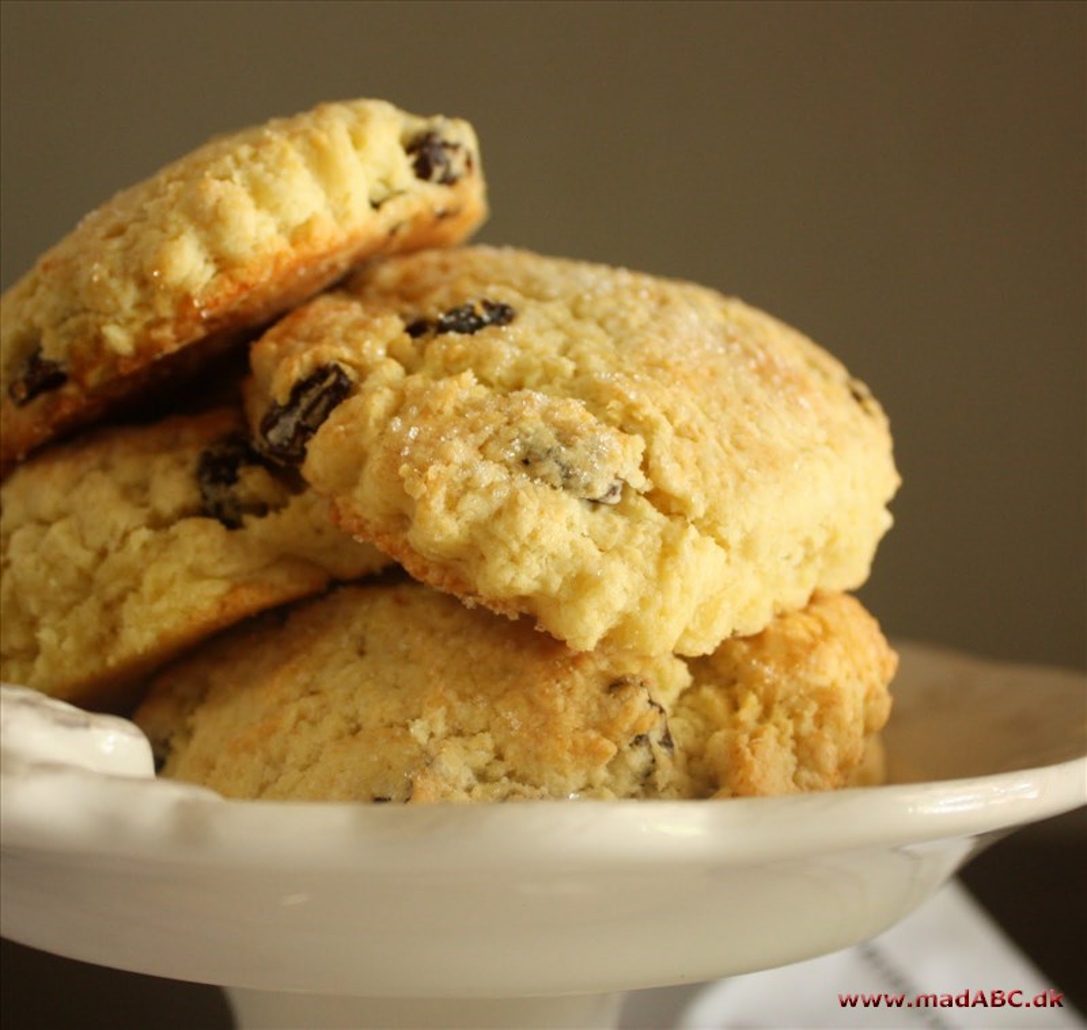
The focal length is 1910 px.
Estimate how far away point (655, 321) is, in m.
0.192
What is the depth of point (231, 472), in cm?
18.7
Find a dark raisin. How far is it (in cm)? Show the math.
Position in the image: (464, 320)
Endpoints: (404, 330), (514, 310)
Size in pixels = √((514 − 404)² + (330 − 310)²) = 112 px
Physical size ≈ 1.1 cm
Distance from the camera = focal length × physical size ÷ size in pixels = 1910 × 1.1 ÷ 112 = 18.8 cm
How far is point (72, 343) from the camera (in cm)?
18.0
